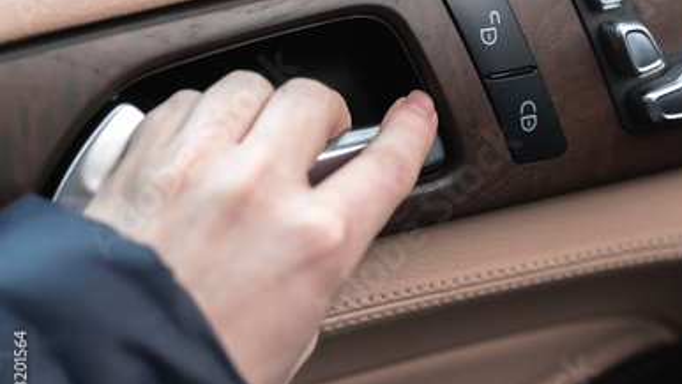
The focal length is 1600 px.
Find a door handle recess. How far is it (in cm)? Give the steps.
Location: (128, 124)
Opposite edges: (71, 163), (442, 145)
Apparent size = sqrt((442 - 71)**2 + (163 - 145)**2) = 371 px
Physical size ~ 15.2 cm
Distance from the camera = focal length * physical size / apparent size = 1600 * 15.2 / 371 = 65.6 cm
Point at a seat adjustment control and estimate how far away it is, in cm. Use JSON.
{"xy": [651, 68], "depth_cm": 69.9}
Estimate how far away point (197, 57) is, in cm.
67.4
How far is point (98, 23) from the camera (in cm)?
66.1
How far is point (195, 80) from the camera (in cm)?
68.1
